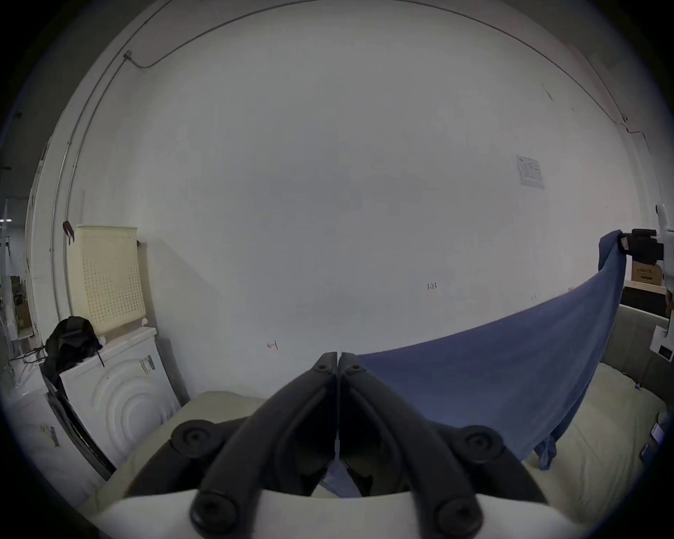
Find the depth of point [243, 399]. (Unit: inches) Roughly is fine. Answer: 29in
distance camera point [378, 193]
(Unit: inches) Roughly is fine. Answer: 28in
How far is point [239, 363] from where the picture was taken? (Unit: inches) Roughly is fine. Answer: 31in
